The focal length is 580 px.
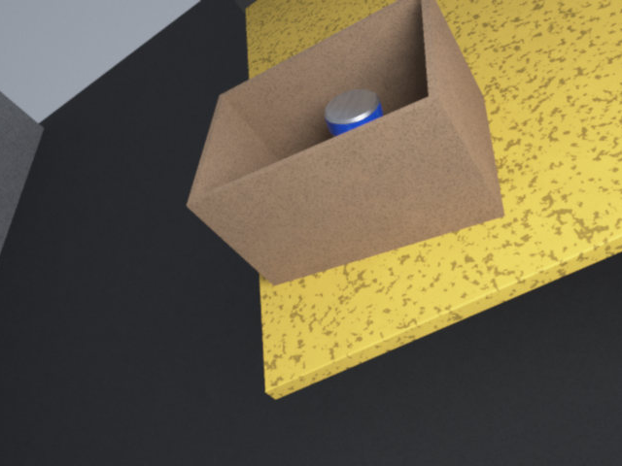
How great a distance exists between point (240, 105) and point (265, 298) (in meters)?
0.333

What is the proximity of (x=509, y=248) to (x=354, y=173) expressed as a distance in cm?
22.0

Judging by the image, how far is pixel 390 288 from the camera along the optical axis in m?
0.817

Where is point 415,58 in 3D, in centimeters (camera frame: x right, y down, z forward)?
(16.0, -26.7, 89.3)

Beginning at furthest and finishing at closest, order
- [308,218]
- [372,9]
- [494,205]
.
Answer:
1. [372,9]
2. [308,218]
3. [494,205]

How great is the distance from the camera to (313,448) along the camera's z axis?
5.723 ft

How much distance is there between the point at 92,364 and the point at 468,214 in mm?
2334

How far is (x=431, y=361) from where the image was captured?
1.704 m

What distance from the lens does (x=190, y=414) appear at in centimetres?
211.6

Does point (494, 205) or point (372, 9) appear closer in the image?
point (494, 205)

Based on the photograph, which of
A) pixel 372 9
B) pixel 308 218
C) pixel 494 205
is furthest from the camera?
pixel 372 9

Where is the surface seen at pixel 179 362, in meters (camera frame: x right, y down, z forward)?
(-0.536, 0.528, 2.325)

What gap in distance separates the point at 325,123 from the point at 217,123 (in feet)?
0.625

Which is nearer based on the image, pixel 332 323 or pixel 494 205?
pixel 494 205

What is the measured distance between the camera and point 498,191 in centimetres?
79.5

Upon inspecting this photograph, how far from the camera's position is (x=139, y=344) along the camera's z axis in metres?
2.553

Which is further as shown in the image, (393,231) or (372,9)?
(372,9)

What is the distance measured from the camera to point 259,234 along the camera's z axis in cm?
85.6

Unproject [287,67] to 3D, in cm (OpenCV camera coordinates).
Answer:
(-3.8, -26.5, 92.2)

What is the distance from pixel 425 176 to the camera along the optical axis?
2.426 feet

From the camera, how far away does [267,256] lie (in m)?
0.896

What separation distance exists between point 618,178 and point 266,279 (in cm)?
51.8

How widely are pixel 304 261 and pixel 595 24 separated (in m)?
0.576
